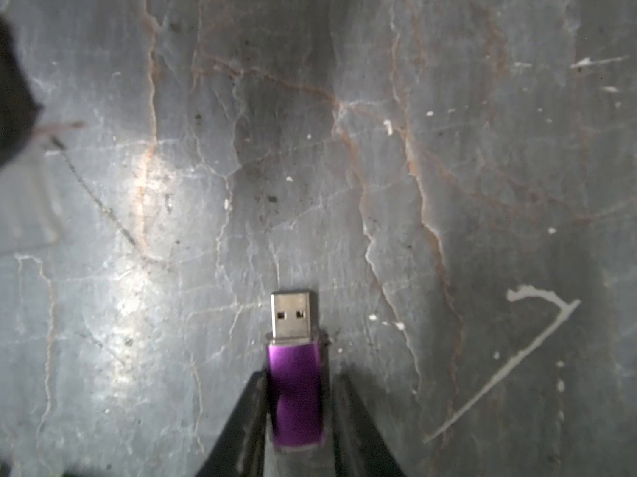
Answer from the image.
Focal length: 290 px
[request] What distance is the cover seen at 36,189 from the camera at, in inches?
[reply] ~4 in
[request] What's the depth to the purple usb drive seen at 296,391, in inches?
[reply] ~4 in
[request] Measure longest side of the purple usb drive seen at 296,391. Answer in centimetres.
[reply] ~5 cm
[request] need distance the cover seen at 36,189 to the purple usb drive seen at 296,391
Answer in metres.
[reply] ~0.10 m
